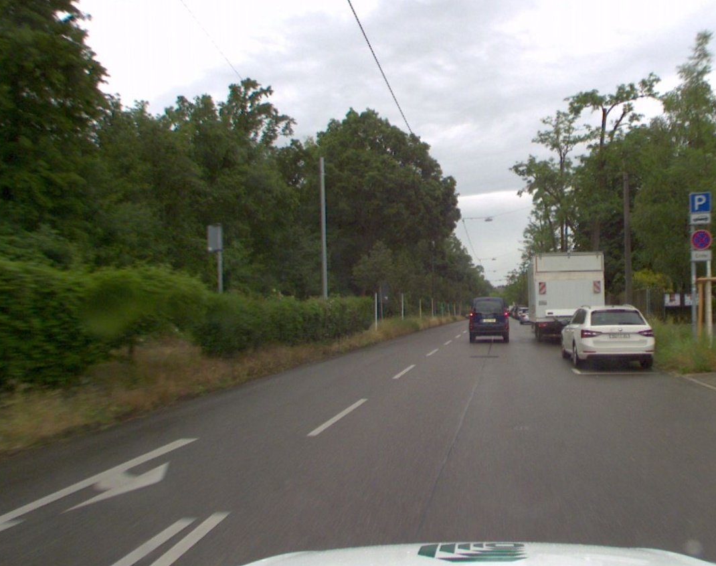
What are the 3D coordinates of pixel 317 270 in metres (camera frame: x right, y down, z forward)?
(-2.33, -0.83, 45.87)

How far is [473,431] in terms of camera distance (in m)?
7.67

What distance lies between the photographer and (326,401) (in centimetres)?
1075

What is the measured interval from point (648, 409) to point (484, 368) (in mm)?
6626

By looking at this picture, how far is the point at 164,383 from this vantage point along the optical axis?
38.6 feet

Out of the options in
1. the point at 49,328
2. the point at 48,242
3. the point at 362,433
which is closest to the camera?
the point at 362,433

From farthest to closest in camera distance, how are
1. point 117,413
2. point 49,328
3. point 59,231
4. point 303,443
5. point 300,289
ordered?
point 300,289 → point 59,231 → point 117,413 → point 49,328 → point 303,443

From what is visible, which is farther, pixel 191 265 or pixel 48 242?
pixel 191 265

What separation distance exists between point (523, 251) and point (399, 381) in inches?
2321

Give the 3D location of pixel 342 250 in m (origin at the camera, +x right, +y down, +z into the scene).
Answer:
(-0.95, -3.33, 70.07)

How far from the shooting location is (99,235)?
2071 centimetres

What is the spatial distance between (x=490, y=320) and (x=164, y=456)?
62.0ft

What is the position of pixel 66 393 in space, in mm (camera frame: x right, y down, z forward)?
(-3882, 1515, 9717)

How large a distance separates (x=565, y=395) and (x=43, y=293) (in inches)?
300

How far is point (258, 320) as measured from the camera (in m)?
16.6

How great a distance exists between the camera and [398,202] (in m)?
52.2

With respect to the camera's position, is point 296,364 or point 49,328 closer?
point 49,328

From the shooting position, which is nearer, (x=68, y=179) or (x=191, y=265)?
(x=68, y=179)

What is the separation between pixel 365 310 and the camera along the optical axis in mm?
27705

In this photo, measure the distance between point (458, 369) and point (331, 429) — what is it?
23.9ft

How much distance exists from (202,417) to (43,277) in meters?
2.80

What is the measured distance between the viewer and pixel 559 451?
6.41 metres

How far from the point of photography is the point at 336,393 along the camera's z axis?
1188 centimetres
